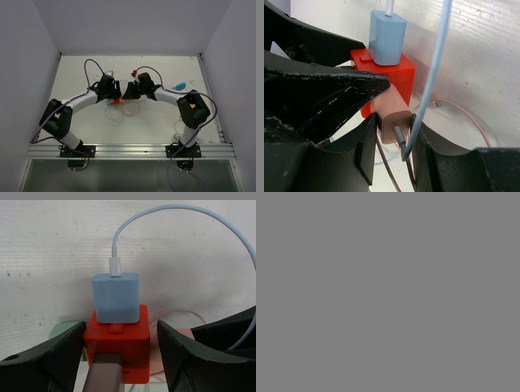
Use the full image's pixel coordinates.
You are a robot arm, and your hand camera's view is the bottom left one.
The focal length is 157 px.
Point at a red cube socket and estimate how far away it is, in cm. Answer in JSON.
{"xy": [136, 345], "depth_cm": 13.0}
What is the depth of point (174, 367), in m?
0.095
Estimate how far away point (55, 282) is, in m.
0.180
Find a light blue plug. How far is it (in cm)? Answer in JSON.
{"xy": [115, 298], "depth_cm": 13.6}
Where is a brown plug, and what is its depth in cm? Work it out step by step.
Location: (104, 378)
Opposite edges: (88, 372), (122, 372)
Span in pixels = 122 - 88 = 34 px
True span ≈ 2.6 cm
Distance from the camera = focal length · true span / span in pixels = 157 · 2.6 / 34 = 12.0 cm
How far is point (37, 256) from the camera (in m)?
0.171
